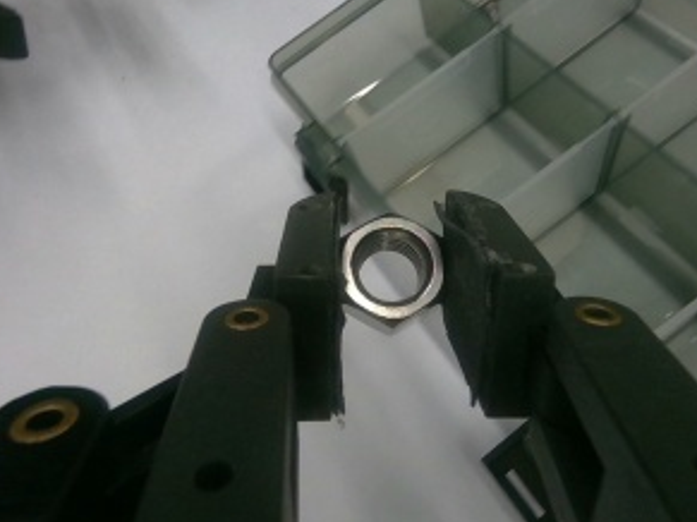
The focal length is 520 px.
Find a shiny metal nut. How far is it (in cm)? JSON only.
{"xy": [391, 233], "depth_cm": 10.5}
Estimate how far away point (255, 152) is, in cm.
22.3
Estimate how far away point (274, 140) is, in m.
0.222
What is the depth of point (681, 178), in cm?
13.3
